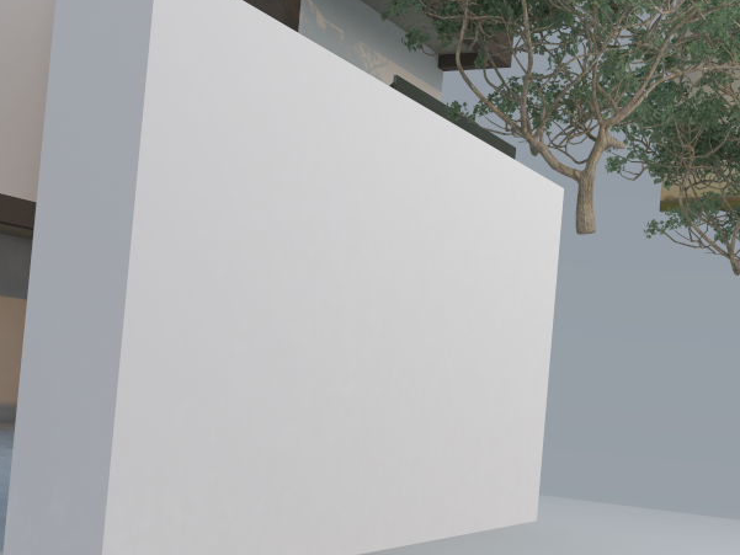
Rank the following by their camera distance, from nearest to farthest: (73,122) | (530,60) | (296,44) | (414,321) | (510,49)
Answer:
(73,122) < (296,44) < (414,321) < (530,60) < (510,49)

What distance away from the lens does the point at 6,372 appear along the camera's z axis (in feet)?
43.2

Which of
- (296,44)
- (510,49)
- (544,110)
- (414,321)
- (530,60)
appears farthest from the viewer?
(510,49)

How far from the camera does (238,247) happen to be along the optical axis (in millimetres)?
4541

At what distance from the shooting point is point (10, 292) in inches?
520

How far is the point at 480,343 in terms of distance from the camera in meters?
6.58

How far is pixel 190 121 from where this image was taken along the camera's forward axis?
14.0 ft

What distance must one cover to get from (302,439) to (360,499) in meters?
0.63

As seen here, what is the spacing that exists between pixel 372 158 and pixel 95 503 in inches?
89.5

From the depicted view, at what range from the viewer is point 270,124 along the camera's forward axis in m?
4.71

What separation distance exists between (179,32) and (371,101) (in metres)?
1.39

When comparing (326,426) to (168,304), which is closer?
(168,304)

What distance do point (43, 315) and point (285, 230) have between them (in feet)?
3.65

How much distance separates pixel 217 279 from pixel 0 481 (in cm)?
280

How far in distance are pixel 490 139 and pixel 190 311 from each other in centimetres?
958

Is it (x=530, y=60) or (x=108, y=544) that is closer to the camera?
(x=108, y=544)

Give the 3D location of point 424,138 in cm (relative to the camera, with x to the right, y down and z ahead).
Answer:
(29, -74, 589)

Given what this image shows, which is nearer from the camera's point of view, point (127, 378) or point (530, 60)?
point (127, 378)

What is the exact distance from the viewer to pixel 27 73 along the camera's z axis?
13418mm

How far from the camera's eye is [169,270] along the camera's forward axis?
4.19m

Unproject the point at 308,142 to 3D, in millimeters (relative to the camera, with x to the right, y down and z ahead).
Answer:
(-270, -600, 4957)

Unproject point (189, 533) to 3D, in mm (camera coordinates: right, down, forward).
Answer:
(-714, 1012, 4305)

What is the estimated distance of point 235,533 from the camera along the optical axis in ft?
15.0
